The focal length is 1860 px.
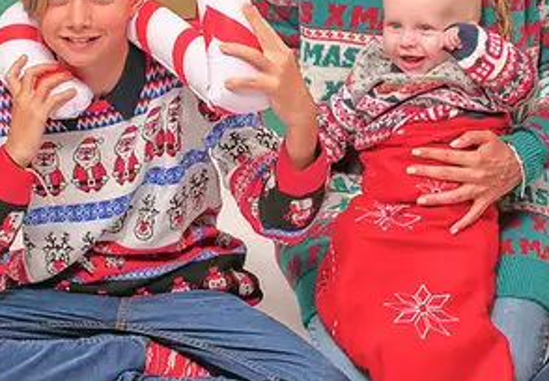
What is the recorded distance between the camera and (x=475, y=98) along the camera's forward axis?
130 inches

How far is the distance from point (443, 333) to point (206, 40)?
0.63 m

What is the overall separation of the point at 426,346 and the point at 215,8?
67 centimetres

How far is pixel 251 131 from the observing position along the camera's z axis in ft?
11.0

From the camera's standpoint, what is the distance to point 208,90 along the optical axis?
305 centimetres

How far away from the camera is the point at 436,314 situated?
10.4ft

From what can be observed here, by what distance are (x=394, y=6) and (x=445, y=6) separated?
9cm

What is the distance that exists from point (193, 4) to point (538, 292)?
179 cm

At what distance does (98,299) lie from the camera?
334cm

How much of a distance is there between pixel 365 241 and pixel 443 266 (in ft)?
0.48

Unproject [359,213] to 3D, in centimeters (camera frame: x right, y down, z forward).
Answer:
(15, 4, 330)

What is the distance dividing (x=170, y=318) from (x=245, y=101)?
49 cm

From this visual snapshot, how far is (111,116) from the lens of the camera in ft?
10.7

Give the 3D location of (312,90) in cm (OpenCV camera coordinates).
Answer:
(7, -19, 351)

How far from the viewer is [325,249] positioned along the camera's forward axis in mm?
3503

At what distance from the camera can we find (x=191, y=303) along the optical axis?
334cm

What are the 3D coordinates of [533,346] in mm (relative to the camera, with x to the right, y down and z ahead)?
(455, 275, 3271)

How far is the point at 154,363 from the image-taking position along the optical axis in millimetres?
3313
